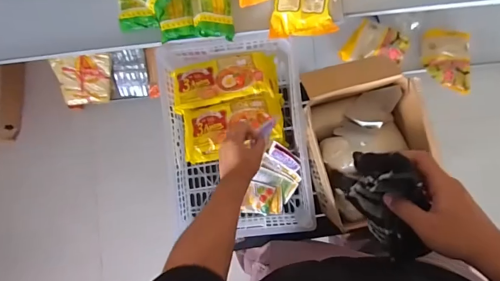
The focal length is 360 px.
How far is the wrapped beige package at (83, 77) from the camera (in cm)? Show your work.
Edges: (48, 62), (111, 62)
Physical size ~ 20.7 cm
Apparent size = 111 - 48 = 63 px
Depth = focal length * physical size / apparent size = 360 * 20.7 / 63 = 118.3 cm
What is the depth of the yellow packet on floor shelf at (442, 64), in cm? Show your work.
Edges: (446, 29), (446, 87)
Physical size ~ 18.7 cm
Apparent size = 87 - 29 = 58 px
Depth = focal length * physical size / apparent size = 360 * 18.7 / 58 = 116.1 cm
